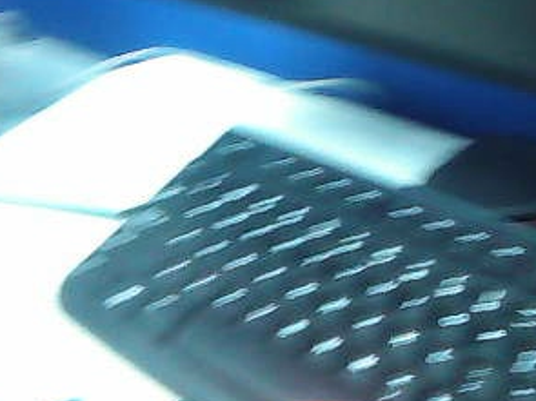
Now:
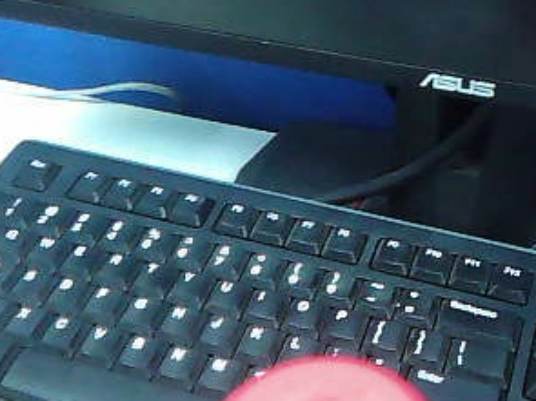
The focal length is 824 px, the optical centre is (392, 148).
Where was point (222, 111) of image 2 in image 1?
[422, 114]
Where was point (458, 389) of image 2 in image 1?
out of view
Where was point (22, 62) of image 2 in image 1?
[252, 50]
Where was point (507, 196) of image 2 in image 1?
out of view
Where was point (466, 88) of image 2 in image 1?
out of view
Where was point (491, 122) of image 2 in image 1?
out of view
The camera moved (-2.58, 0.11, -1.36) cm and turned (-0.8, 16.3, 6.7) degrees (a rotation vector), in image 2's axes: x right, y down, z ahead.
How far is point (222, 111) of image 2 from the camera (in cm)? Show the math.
Match in image 1: (422, 114)
Lens distortion: small
With the camera's turn undone = (422, 114) rotated by (0.8, -16.3, -6.7) degrees = (179, 112)
Parallax in x = 179 - 222 = -43 px
Pixels from centre = 179 - 392 = -213 px
Depth = (focal length * move right - pixels from centre * move ahead) / parallax = (824 * (-2.58) - (-213) * (-1.36)) / (-43) = (-2125.92 - 289.68) / (-43) = -2415.6 / (-43) = 56.2 cm
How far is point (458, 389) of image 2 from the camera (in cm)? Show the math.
Match in image 1: out of view, so can't triangulate
Estimated depth ~ 35.2 cm
